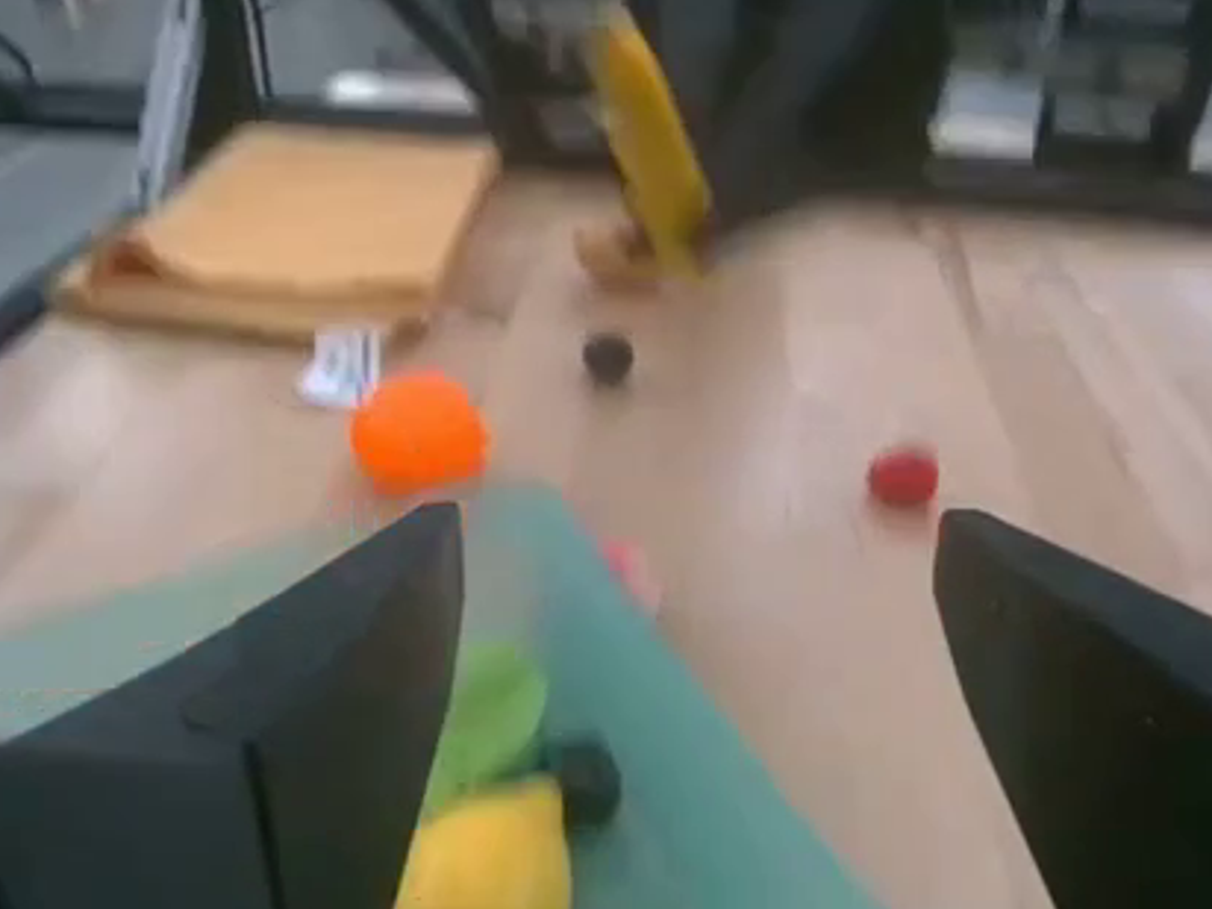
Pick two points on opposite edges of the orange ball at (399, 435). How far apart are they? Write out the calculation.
Real size ≈ 4.8 cm
Edge pixels: (355, 448), (477, 414)
Size in pixels = √((477 - 355)² + (448 - 414)²) = 127 px
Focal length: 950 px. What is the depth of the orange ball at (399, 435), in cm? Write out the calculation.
Depth = focal length · real size / size in pixels = 950 · 4.8 / 127 = 35.9 cm
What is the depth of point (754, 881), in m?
0.246
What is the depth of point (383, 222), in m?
0.530
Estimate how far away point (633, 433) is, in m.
0.414
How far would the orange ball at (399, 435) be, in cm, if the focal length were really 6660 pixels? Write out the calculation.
Depth = focal length · real size / size in pixels = 6660 · 4.8 / 127 = 251.7 cm
